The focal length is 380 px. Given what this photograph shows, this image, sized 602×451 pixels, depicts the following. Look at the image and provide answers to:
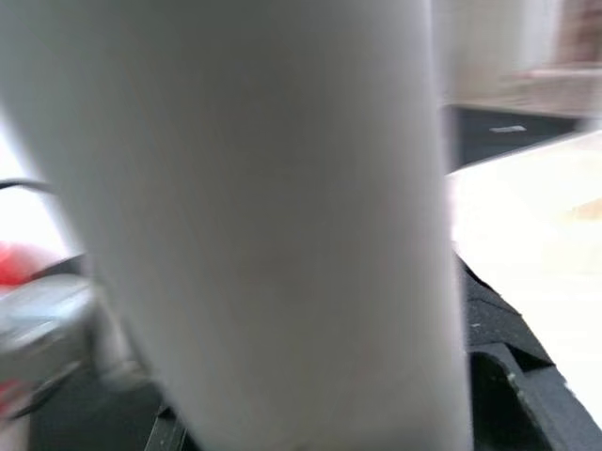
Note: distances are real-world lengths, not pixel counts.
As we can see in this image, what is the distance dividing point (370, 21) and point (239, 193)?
2.5 cm

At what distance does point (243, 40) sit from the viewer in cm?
4.1

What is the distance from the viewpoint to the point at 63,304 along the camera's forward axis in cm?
23.1

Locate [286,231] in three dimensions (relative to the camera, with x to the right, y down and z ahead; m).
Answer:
(-0.002, 0.001, 0.049)

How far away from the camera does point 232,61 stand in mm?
42

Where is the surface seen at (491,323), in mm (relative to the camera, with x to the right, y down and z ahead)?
(36, 19, 72)

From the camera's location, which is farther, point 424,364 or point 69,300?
point 69,300

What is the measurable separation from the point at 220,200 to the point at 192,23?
0.020 m

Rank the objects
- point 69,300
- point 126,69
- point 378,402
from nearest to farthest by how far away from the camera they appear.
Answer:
1. point 126,69
2. point 378,402
3. point 69,300

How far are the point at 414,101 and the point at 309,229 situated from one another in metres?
0.022

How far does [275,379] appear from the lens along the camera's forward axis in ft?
0.195

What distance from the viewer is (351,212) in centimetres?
5.0

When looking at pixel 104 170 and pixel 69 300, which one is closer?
pixel 104 170

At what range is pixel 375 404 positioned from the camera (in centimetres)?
6.3

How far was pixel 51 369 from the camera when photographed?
229mm

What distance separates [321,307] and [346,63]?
0.032m

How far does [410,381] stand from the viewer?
0.206 ft

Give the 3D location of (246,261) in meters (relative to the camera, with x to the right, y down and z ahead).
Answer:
(-0.007, 0.005, 0.051)

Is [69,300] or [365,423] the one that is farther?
[69,300]

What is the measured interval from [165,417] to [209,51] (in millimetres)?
64

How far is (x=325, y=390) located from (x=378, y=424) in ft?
0.040

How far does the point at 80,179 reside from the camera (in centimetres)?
4.9

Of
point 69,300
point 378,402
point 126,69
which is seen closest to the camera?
point 126,69
